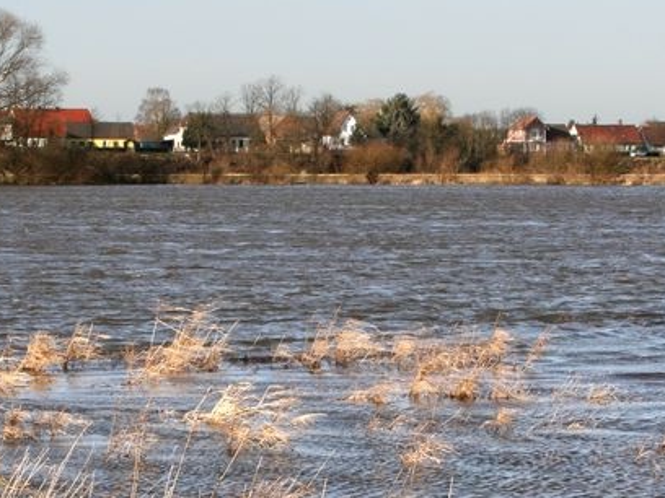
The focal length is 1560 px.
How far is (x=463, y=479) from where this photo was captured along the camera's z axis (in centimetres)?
1455

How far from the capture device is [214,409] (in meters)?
17.7

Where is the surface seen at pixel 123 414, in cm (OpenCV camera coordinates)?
(-248, 196, 1841)

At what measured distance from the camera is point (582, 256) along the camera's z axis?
158ft

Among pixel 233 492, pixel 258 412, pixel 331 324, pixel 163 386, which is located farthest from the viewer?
pixel 331 324

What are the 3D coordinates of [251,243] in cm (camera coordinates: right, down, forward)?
(-279, -19, 5398)

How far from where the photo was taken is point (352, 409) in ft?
61.3

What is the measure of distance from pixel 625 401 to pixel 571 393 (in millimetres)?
919

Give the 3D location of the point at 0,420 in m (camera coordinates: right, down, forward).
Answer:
(-3.67, 1.90, 17.21)

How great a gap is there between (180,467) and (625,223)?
5660 cm

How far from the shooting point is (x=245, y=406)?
695 inches

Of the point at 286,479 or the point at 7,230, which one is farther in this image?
the point at 7,230

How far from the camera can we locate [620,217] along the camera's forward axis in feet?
245

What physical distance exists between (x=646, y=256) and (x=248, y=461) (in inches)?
1374

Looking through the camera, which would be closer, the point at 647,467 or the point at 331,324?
the point at 647,467

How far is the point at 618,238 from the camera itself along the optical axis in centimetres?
5773

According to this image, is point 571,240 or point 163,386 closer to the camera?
point 163,386

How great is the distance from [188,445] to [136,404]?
3340 millimetres

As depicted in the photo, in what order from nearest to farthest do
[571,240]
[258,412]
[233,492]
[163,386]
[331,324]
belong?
[233,492]
[258,412]
[163,386]
[331,324]
[571,240]

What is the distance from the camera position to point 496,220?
71.6m

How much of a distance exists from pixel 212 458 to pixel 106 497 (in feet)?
9.36

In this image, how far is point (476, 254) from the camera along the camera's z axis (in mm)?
48991

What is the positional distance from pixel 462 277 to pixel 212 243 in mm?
15395
